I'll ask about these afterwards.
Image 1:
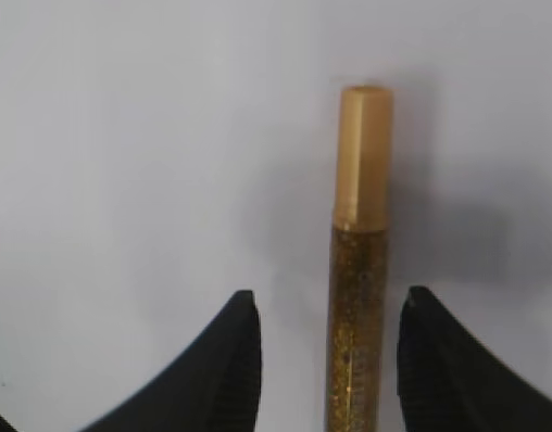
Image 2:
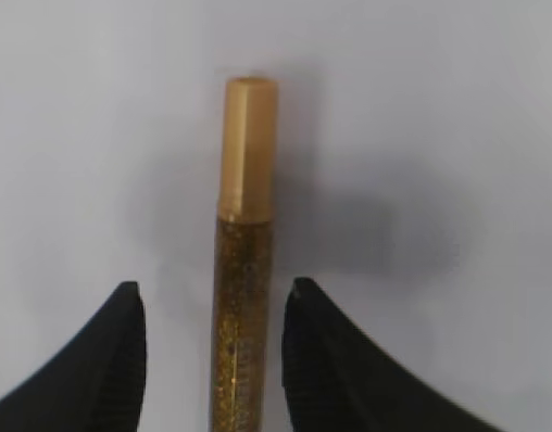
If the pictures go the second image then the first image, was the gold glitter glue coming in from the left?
yes
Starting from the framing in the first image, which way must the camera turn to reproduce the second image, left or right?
right
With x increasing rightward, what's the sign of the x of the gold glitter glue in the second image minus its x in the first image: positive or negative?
negative
